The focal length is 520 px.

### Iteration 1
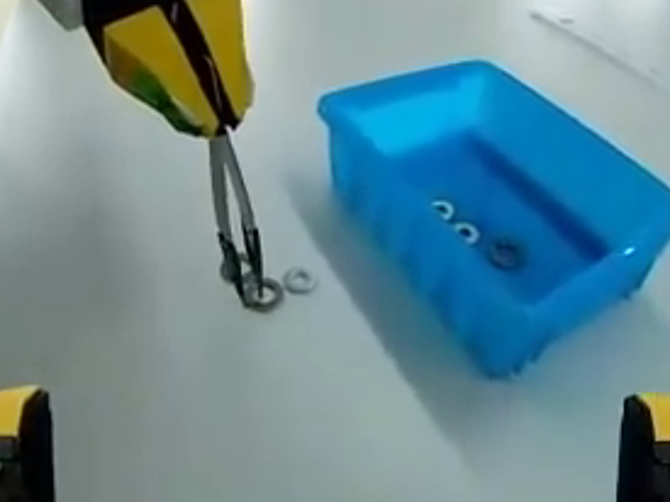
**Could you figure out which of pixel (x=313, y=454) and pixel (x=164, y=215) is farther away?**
pixel (x=164, y=215)

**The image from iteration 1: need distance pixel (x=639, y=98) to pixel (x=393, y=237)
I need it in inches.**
11.7 inches


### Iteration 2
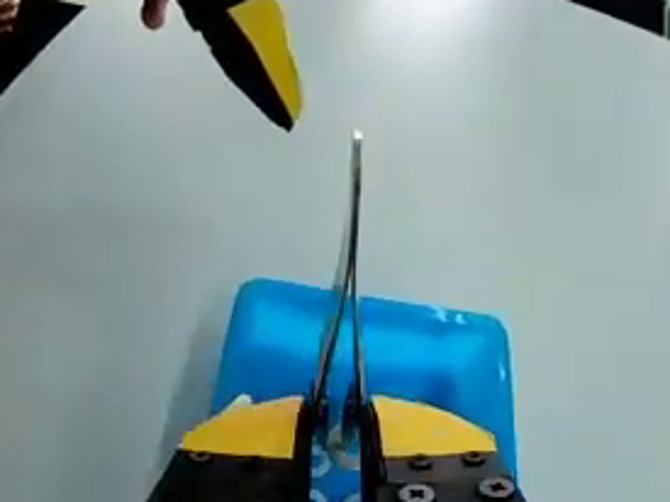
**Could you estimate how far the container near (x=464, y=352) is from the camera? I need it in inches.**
9.5 inches

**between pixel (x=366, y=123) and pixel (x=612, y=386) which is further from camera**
pixel (x=366, y=123)

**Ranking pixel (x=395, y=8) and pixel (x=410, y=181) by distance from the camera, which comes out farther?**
pixel (x=395, y=8)

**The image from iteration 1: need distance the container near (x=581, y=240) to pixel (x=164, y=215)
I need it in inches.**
9.1 inches

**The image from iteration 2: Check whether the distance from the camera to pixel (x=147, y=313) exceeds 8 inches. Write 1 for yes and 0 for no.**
1

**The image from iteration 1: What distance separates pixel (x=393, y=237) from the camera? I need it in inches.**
9.6 inches

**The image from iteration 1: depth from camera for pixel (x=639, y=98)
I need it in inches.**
14.8 inches

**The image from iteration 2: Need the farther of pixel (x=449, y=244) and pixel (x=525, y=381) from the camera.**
pixel (x=449, y=244)

